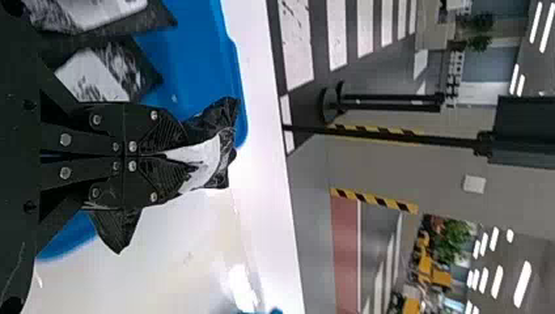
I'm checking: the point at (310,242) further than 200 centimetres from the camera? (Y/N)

Y

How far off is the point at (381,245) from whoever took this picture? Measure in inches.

210.9

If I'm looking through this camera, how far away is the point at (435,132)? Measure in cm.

215.5

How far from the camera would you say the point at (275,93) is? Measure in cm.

51.0

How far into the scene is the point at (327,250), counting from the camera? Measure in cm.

309.5

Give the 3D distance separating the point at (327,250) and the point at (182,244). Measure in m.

2.946

